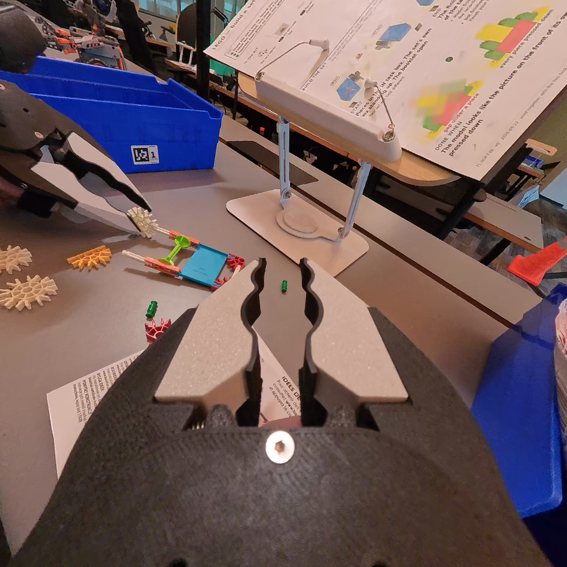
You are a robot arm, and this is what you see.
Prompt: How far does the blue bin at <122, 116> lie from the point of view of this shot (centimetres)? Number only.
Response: 34

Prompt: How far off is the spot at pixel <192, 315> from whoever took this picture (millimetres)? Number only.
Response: 90

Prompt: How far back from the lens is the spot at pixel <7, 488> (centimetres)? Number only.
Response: 14

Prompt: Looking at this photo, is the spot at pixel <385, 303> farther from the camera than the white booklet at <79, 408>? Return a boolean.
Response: True

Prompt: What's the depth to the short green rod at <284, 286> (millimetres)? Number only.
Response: 297

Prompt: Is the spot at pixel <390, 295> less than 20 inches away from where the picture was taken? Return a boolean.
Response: True

